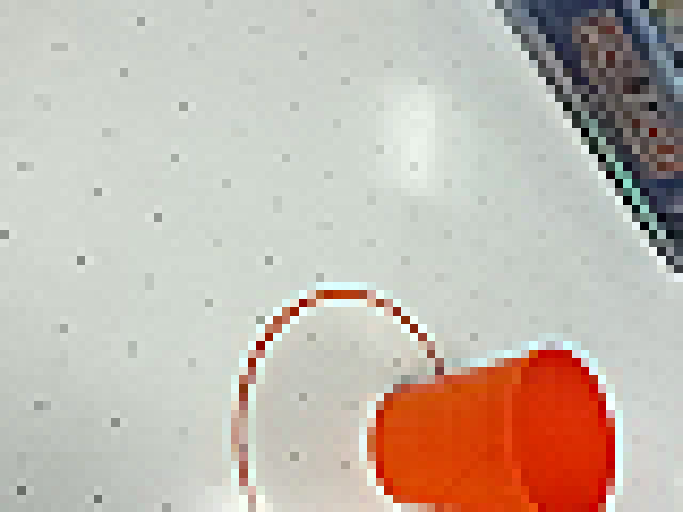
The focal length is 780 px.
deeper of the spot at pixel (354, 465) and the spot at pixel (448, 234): spot at pixel (448, 234)
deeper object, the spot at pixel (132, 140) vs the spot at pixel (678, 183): spot at pixel (678, 183)
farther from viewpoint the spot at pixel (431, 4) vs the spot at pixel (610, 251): spot at pixel (610, 251)
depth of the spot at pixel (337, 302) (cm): 34.5
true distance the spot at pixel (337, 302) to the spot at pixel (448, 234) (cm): 8.8
